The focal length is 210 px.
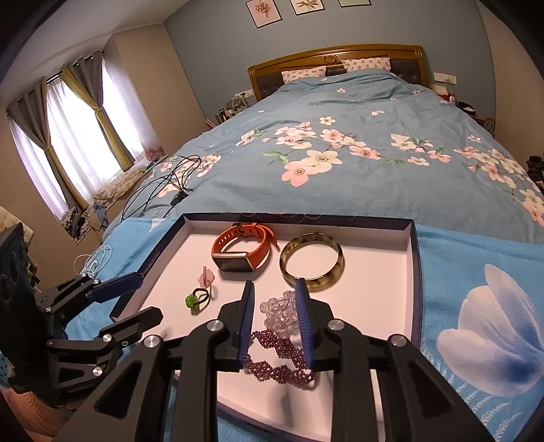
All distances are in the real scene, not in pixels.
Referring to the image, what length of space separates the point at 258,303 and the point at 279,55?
2.36 metres

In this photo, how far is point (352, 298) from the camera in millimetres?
162

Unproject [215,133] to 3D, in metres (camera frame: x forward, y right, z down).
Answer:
(1.129, -0.349, -0.618)

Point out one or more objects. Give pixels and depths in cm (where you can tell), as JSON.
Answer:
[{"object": "shallow white-lined tray", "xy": [415, 265], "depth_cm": 13.7}, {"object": "mottled bangle", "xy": [335, 272]}, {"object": "orange watch", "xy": [243, 251]}, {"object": "clear bead bracelet", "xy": [277, 312]}, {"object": "purple bead bracelet", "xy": [278, 360]}, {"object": "green-stone ring", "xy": [193, 301]}]

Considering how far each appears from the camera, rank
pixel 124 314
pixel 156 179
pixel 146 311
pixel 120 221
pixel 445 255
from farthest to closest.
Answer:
pixel 156 179, pixel 120 221, pixel 124 314, pixel 445 255, pixel 146 311

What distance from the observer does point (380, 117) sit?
0.70m

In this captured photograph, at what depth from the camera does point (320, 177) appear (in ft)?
1.36

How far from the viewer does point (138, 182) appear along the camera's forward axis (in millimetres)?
1874

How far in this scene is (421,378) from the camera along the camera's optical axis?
0.04 metres

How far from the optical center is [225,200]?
474 millimetres

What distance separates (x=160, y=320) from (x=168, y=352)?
91 mm

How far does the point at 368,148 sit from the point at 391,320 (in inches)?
19.54

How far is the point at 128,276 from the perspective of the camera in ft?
0.53

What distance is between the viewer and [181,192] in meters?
0.65

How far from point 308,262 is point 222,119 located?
2.46m

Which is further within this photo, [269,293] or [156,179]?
[156,179]

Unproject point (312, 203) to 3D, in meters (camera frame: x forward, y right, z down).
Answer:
(0.387, 0.074, -0.061)

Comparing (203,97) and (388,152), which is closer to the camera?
(388,152)
